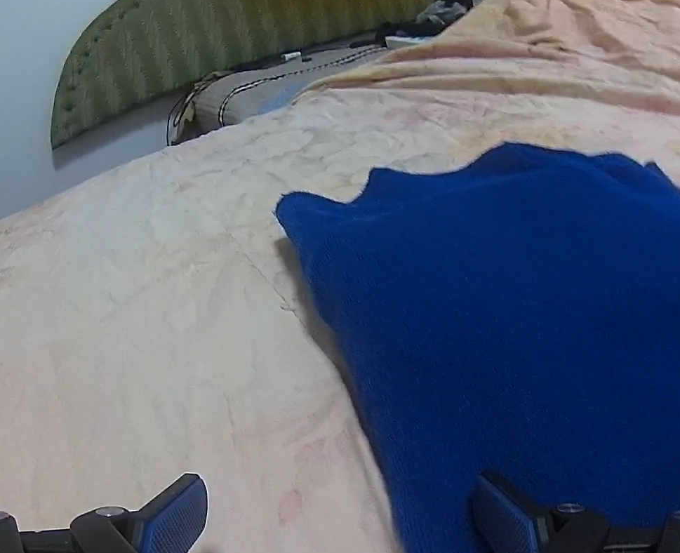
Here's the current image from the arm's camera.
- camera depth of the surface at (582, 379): 7.0 in.
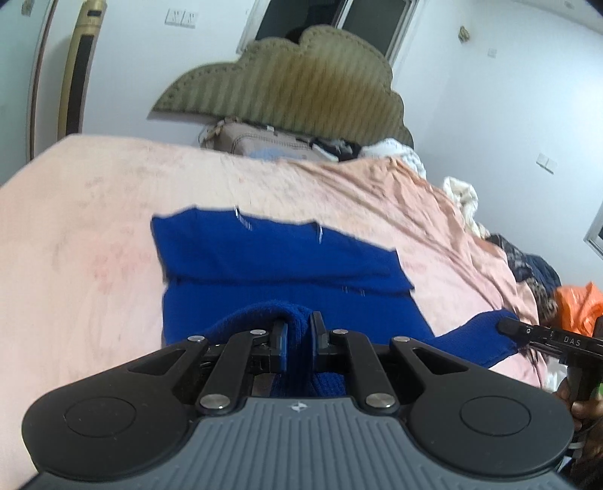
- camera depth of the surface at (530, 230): 59.1 in.
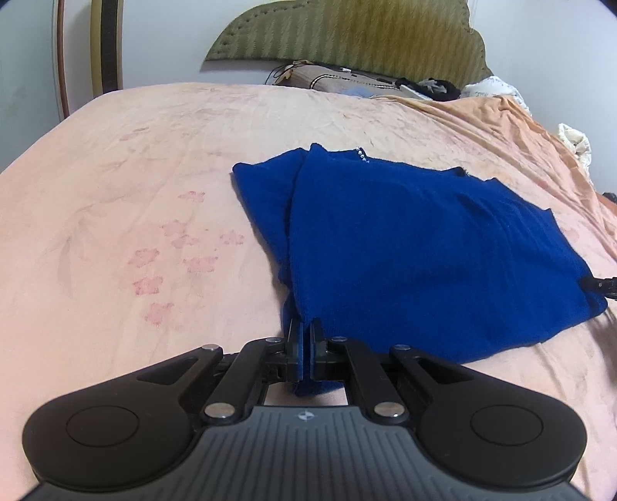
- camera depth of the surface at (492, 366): 6.5 in.
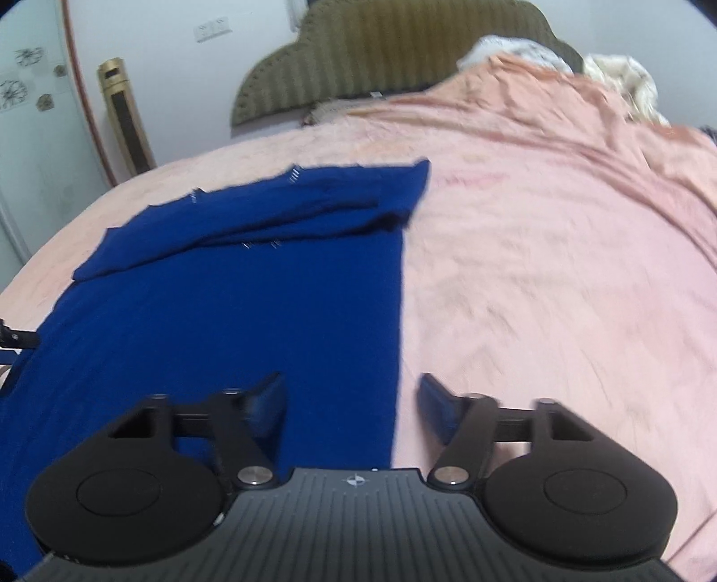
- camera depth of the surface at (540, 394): 5.6 in.
